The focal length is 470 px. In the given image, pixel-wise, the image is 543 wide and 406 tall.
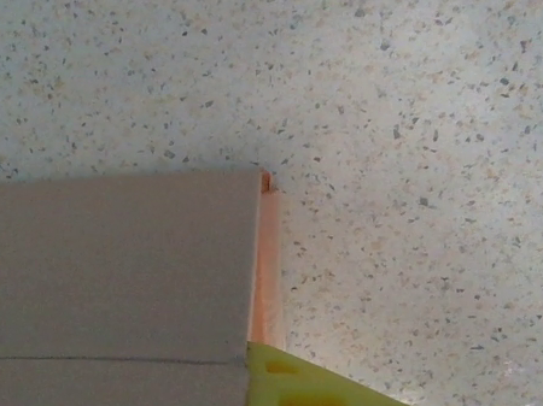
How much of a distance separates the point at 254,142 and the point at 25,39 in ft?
0.374

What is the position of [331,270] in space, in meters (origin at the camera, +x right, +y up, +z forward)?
(0.026, -0.030, 0.212)

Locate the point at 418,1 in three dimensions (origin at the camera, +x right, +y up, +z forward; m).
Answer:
(0.060, 0.084, 0.200)

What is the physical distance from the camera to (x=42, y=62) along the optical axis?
0.204 m

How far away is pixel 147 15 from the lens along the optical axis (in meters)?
0.201

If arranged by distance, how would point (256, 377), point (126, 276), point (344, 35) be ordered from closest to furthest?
1. point (256, 377)
2. point (126, 276)
3. point (344, 35)

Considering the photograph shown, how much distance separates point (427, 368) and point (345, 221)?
7.5 centimetres

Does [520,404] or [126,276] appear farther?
[520,404]

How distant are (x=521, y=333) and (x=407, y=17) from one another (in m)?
0.144

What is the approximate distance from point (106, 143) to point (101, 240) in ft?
0.298

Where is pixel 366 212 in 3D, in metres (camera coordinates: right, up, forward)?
(0.040, -0.004, 0.209)

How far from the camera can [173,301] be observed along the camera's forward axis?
0.325ft

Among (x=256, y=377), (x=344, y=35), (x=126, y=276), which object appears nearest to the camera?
(x=256, y=377)

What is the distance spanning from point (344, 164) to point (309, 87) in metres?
0.036

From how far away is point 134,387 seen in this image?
7.3 cm

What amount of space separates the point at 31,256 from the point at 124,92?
10.5cm

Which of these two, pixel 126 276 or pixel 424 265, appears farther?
pixel 424 265

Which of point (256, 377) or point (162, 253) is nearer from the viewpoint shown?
point (256, 377)

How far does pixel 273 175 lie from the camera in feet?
0.682

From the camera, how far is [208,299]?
100 mm

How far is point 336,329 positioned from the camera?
21.4 cm

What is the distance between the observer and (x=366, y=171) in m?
0.207

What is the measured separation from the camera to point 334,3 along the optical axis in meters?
0.200
